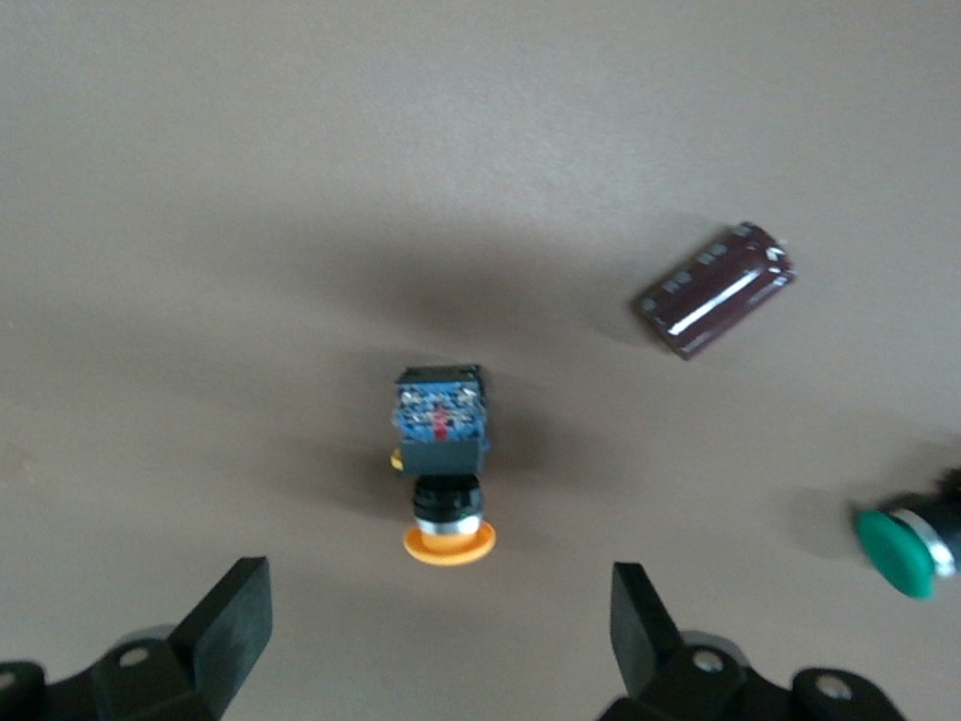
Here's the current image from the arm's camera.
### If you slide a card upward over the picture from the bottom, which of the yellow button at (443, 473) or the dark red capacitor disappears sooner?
The yellow button

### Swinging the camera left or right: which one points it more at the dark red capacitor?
Right

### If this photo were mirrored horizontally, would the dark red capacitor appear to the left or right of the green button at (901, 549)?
Right

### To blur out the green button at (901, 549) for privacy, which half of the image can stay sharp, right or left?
Left

